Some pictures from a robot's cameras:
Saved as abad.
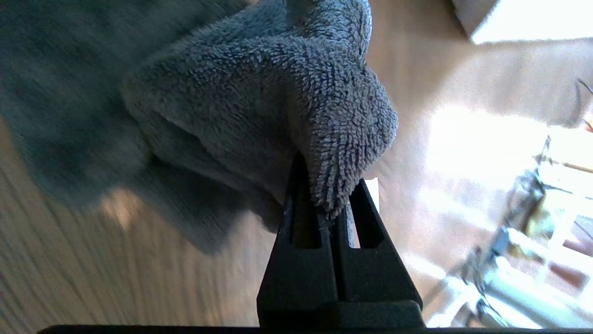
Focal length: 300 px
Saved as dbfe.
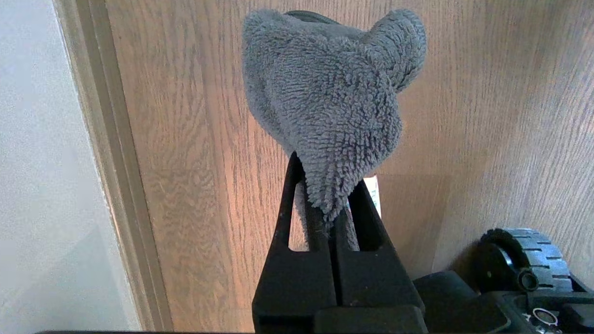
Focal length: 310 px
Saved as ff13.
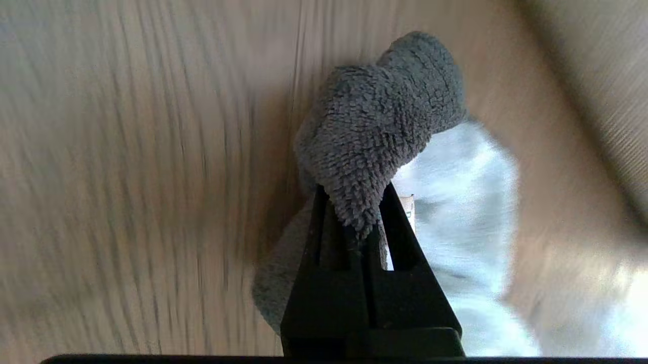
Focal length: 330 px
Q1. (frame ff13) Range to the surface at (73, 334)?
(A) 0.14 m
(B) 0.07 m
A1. A

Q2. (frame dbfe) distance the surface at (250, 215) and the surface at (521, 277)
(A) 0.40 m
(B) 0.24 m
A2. A

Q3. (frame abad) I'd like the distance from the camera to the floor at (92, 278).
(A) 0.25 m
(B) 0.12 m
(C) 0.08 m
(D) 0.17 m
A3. D

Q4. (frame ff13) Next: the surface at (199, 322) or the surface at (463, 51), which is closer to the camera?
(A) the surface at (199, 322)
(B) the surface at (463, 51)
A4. A

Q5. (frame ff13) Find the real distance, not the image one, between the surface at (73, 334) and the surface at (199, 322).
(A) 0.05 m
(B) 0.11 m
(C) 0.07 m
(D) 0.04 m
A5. A

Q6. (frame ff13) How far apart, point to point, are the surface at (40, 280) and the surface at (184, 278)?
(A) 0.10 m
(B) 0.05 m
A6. B

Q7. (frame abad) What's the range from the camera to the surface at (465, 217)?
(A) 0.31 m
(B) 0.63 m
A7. B

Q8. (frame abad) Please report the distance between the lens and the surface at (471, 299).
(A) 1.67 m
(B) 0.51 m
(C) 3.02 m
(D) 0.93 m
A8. D

